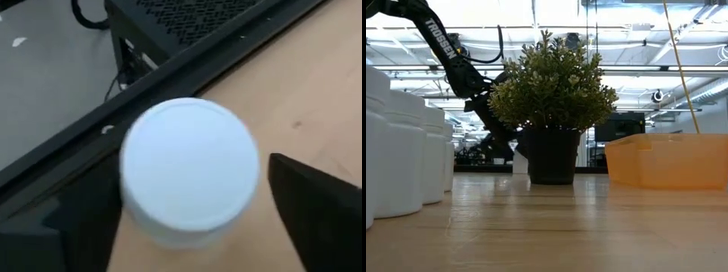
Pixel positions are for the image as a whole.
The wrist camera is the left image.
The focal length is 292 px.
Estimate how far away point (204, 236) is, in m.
0.075
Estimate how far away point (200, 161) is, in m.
0.074
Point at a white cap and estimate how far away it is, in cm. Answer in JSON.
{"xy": [190, 169], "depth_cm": 7.3}
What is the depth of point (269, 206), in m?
0.136
